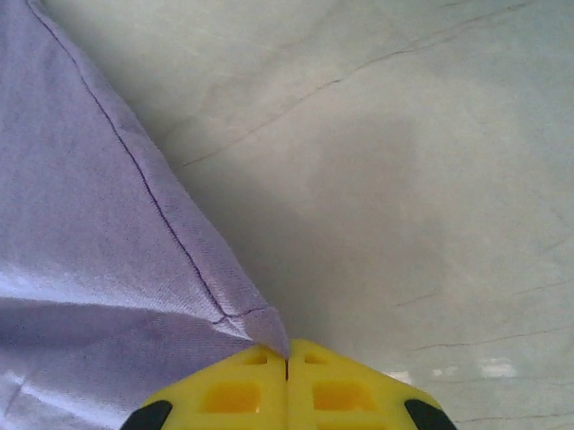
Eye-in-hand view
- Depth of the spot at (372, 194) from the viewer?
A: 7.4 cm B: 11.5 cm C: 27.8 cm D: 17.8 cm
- B: 11.5 cm
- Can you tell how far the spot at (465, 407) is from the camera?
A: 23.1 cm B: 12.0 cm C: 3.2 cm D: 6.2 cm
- B: 12.0 cm
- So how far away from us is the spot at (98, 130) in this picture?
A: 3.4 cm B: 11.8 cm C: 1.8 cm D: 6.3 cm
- B: 11.8 cm
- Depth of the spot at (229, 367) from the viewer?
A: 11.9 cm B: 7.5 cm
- B: 7.5 cm
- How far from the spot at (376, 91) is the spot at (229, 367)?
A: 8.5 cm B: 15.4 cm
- A: 8.5 cm
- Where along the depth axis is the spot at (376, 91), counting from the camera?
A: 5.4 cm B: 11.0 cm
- B: 11.0 cm
